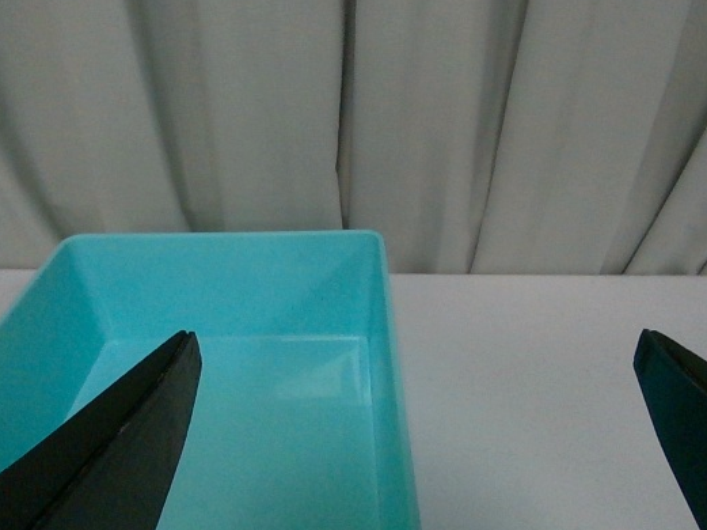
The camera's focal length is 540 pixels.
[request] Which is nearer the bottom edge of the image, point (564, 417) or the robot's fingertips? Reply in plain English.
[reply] Point (564, 417) is nearer the bottom of the image than the robot's fingertips.
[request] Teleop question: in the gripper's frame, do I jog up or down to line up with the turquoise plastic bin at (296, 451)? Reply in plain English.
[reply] For pointing at the turquoise plastic bin at (296, 451), the required vertical shift in the gripper frame is down.
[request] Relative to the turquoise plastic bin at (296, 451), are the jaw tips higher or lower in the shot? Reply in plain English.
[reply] In the shot, the jaw tips appear higher than the turquoise plastic bin at (296, 451).
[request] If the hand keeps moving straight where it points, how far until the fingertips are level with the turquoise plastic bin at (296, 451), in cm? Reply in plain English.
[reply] Ignoring sideways offset, the turquoise plastic bin at (296, 451) is ahead of the fingertips along the gripper's pointing direction by 16.0 cm.
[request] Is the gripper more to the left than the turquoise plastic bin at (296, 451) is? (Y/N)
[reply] N
